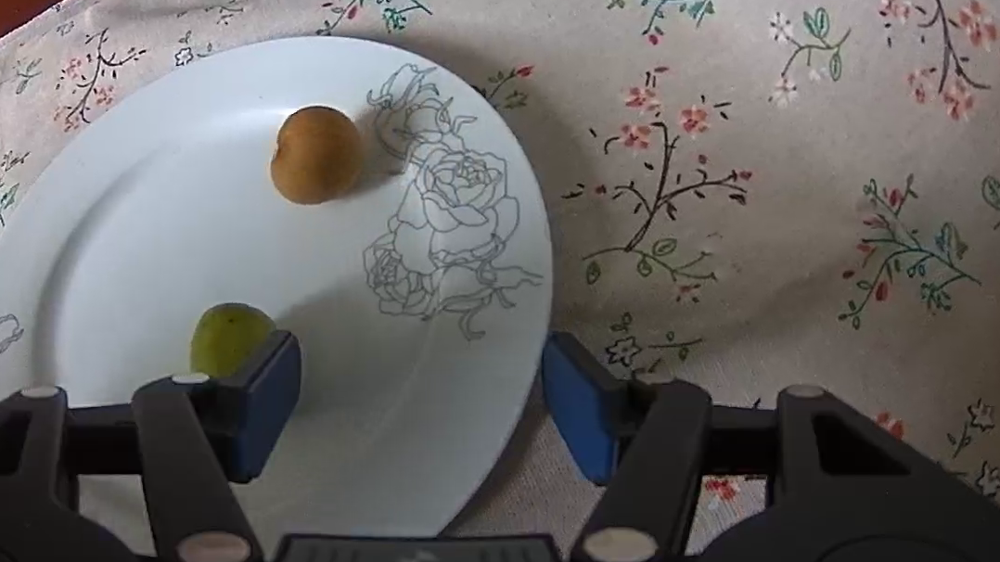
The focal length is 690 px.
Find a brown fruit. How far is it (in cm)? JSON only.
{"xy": [319, 145], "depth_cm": 20.8}
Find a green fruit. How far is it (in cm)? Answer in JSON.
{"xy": [231, 329], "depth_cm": 17.2}
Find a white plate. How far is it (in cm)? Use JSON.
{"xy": [412, 287], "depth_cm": 19.6}
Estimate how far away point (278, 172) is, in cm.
21.2
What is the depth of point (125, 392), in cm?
19.4
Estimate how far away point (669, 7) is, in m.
0.234
